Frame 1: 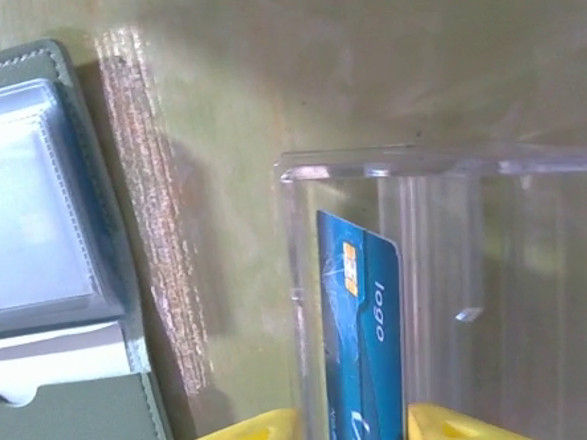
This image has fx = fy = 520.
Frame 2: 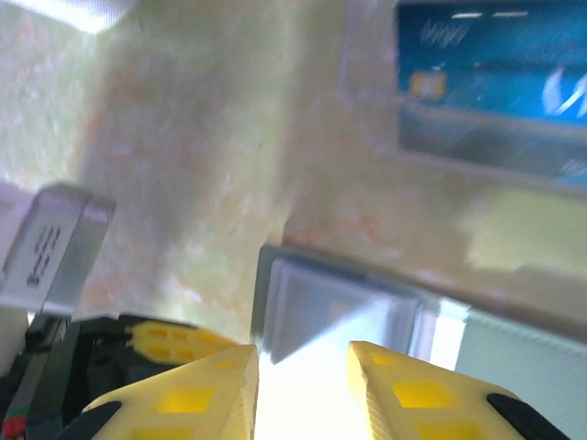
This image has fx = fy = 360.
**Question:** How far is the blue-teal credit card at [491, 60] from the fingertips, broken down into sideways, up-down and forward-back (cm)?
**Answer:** 5.3 cm to the right, 7.1 cm up and 4.0 cm forward from the fingertips.

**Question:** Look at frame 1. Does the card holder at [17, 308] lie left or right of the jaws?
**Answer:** Easy: left.

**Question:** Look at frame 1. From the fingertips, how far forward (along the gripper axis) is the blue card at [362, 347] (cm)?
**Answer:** Approximately 1.1 cm.

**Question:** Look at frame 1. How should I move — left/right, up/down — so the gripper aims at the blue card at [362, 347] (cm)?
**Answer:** Correction is 0.1 cm to the right and 1.0 cm up.

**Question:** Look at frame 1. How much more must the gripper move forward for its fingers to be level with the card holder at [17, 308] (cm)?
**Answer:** It's 6.3 cm.

